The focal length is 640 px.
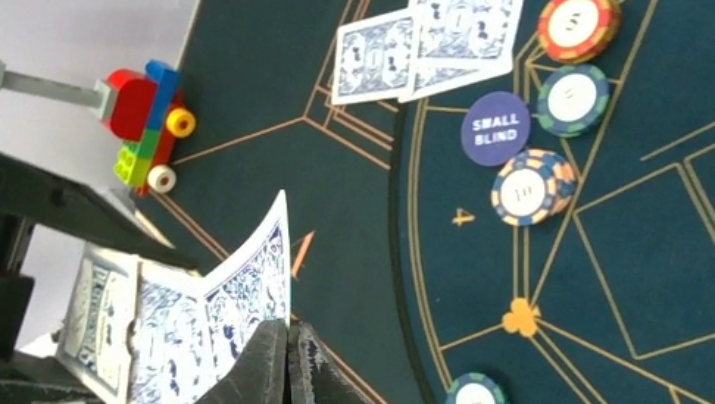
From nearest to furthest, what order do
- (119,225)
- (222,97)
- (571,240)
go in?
(119,225)
(571,240)
(222,97)

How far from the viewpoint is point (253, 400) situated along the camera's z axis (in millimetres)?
91

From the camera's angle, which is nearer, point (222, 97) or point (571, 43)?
point (571, 43)

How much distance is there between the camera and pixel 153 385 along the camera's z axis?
23.4cm

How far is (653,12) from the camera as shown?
0.370 meters

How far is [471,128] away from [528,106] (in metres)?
0.038

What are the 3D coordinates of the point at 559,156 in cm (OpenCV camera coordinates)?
(11.8, -2.6, 39.4)

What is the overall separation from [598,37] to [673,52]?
0.127 feet

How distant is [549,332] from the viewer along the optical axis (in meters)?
0.386

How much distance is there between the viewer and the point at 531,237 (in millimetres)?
401

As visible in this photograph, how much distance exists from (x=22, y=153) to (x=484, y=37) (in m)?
0.510

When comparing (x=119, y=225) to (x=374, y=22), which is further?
(x=374, y=22)

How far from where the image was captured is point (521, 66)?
1.374 feet

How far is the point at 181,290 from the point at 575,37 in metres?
0.264

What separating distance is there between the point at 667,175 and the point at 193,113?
1.510ft

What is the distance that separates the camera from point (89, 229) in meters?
0.274

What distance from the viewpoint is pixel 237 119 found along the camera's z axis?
611 mm

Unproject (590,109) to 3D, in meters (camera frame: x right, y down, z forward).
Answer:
(0.129, -0.051, 0.376)

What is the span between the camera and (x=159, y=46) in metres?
0.712

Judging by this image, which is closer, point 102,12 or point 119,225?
point 119,225

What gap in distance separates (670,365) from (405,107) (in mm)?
240

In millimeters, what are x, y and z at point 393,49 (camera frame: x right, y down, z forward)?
(25, -111, 485)

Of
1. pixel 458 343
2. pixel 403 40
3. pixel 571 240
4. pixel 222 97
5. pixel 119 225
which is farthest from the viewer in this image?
pixel 222 97
